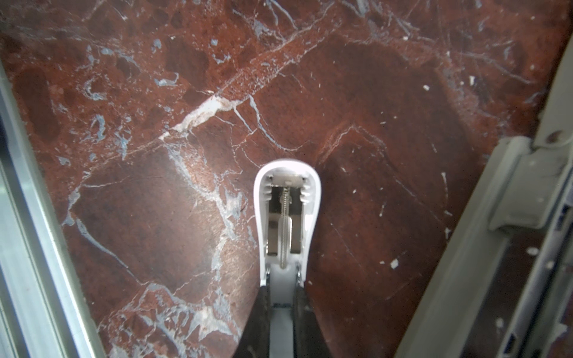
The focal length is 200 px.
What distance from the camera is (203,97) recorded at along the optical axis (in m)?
0.127

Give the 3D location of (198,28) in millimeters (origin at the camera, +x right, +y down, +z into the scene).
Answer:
(-52, -92, 130)

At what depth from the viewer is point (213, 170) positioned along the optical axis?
12.4 centimetres

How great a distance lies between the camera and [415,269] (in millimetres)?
114

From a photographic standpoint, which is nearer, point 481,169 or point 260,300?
point 260,300

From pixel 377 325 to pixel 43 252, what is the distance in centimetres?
20.9

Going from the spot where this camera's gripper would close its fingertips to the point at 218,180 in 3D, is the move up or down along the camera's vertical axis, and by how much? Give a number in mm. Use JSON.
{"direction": "up", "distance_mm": 50}

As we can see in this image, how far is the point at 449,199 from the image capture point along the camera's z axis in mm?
115

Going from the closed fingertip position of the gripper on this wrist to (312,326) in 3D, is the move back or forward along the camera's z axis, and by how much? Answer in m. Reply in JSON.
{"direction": "back", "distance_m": 0.026}

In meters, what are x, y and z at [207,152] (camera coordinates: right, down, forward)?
(-0.044, -0.016, 0.125)

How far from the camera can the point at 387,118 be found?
0.119 metres

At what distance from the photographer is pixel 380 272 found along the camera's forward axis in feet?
0.377

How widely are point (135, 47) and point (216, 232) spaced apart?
0.125 metres

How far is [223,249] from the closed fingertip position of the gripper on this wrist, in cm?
4.3

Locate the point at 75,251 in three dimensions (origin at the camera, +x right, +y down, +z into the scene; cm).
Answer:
(-12.9, 4.2, 12.7)

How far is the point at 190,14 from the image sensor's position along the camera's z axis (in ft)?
0.430

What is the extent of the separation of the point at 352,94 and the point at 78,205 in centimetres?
18.4

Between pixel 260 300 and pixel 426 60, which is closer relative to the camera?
pixel 260 300

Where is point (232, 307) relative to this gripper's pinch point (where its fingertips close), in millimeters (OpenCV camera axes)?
(-26, 19, 25)

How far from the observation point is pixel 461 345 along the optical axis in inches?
4.00

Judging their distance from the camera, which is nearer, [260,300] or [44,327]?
[260,300]

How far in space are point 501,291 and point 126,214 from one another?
7.91 inches

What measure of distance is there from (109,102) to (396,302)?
8.27 inches

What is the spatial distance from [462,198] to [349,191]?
0.063 meters

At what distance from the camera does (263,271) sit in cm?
10.5
